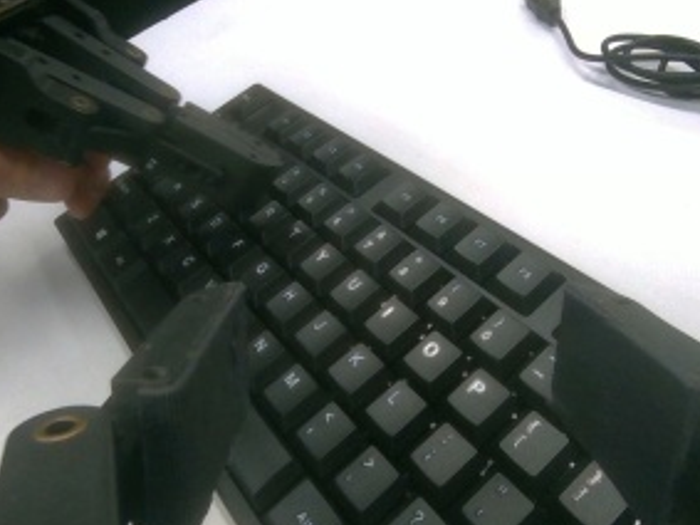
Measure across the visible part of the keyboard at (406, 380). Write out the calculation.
Physical size ≈ 12.9 cm
Opposite edges: (221, 493), (582, 273)
Size in the image = √((582 − 221)² + (493 − 273)²) = 423 px
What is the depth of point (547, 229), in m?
0.21
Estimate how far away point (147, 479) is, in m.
0.07
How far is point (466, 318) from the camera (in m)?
0.17
